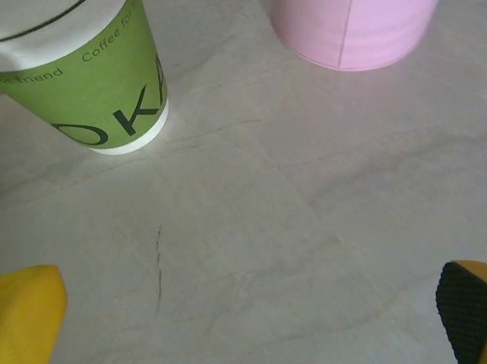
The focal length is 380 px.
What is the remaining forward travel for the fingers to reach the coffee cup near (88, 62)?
8 centimetres.
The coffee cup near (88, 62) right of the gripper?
No.
